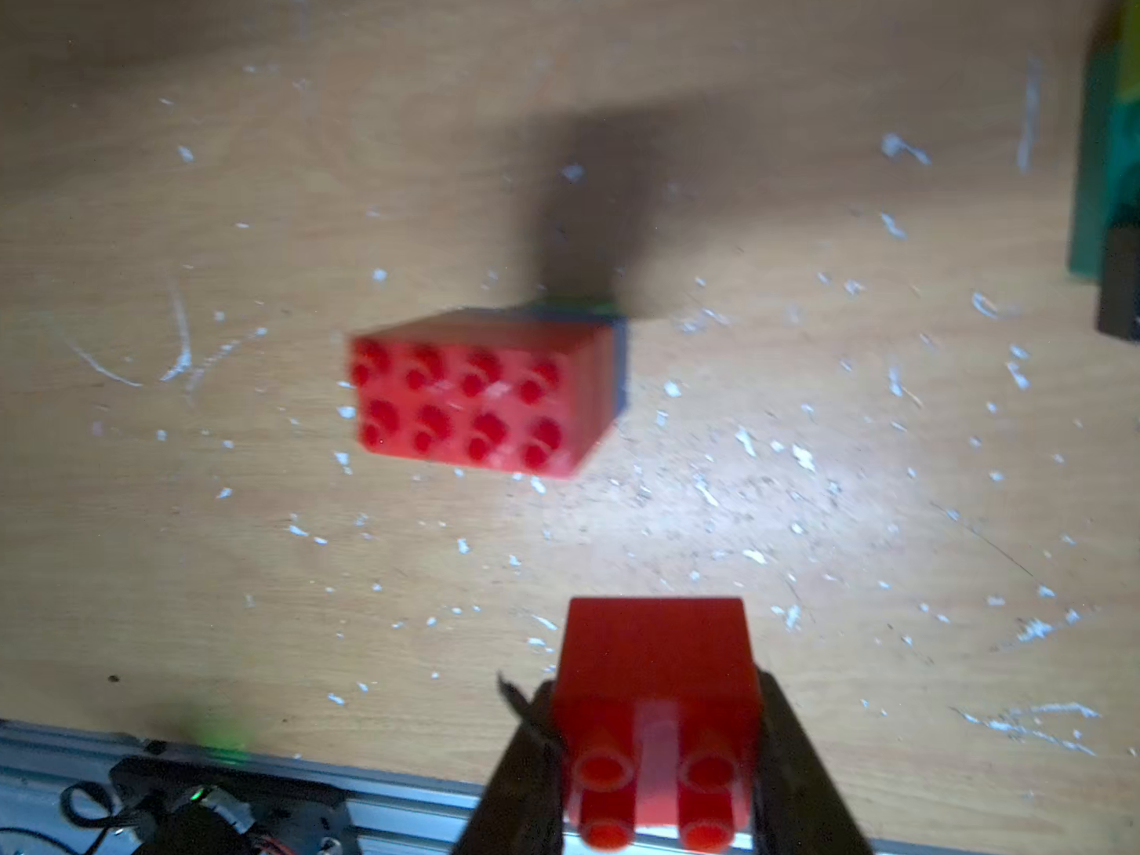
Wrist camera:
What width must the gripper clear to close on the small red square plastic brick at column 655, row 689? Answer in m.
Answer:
0.030 m.
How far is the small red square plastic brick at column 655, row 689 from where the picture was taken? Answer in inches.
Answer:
3.1 in.
